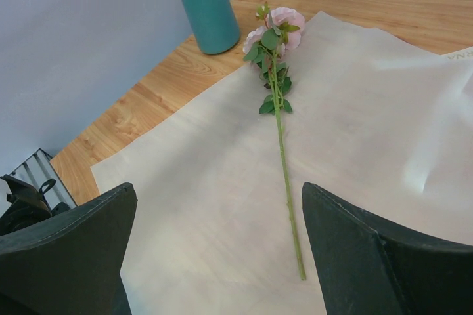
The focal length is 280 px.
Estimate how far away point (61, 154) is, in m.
0.612
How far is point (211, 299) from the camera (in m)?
0.339
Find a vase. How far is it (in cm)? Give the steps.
Pixel: (211, 16)
Edge pixels: (192, 29), (234, 14)
Span in the image = √((234 - 192)² + (29 - 14)²) = 45 px
Physical span ≈ 9.0 cm
Distance = focal length · physical span / span in the image = 280 · 9.0 / 45 = 56.0 cm
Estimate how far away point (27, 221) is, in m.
0.349
